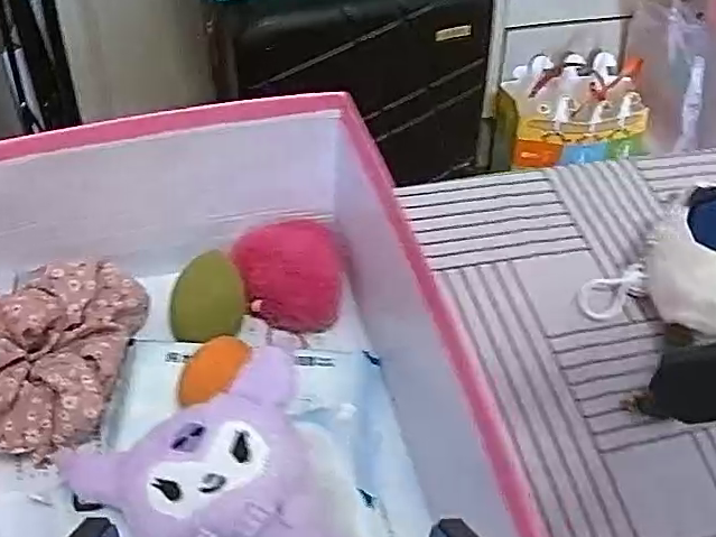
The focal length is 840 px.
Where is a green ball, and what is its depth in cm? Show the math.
Position in the image: (206, 295)
Endpoints: (168, 307), (243, 287)
Span in the image = sqrt((243 - 168)^2 + (307 - 287)^2) = 78 px
Actual span: about 3.9 cm
Distance from the camera = focal length * actual span / span in the image = 840 * 3.9 / 78 = 42.0 cm
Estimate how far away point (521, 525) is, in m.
0.254
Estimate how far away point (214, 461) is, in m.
0.316
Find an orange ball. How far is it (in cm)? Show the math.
Position in the image: (212, 368)
Endpoints: (177, 404), (241, 341)
Span in the image = sqrt((241 - 177)^2 + (404 - 341)^2) = 90 px
Actual span: about 3.9 cm
Distance from the camera = focal length * actual span / span in the image = 840 * 3.9 / 90 = 36.4 cm
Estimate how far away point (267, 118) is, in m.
0.400
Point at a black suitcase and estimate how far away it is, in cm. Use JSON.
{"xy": [361, 43], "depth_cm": 96.1}
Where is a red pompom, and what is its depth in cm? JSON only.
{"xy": [288, 274], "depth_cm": 42.4}
